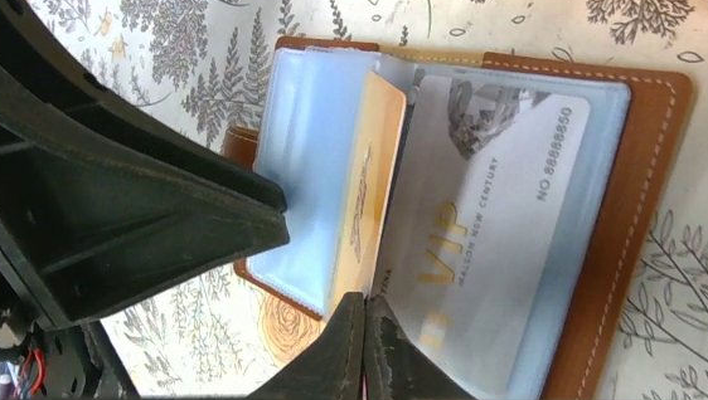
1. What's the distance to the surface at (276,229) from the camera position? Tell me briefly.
Estimated at 7.6 inches.
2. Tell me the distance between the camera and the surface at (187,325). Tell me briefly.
Close to 10.6 inches.
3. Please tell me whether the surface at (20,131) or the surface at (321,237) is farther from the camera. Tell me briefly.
The surface at (321,237) is deeper.
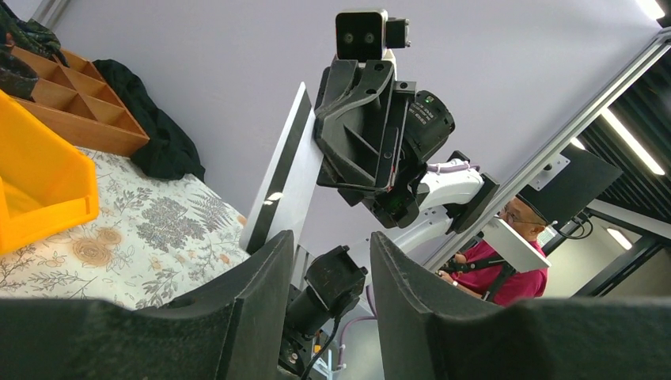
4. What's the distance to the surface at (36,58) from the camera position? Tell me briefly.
Estimated at 21.5 inches.
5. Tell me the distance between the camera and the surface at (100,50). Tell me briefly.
Close to 29.7 inches.
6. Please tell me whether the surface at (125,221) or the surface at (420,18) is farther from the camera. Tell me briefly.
The surface at (420,18) is deeper.
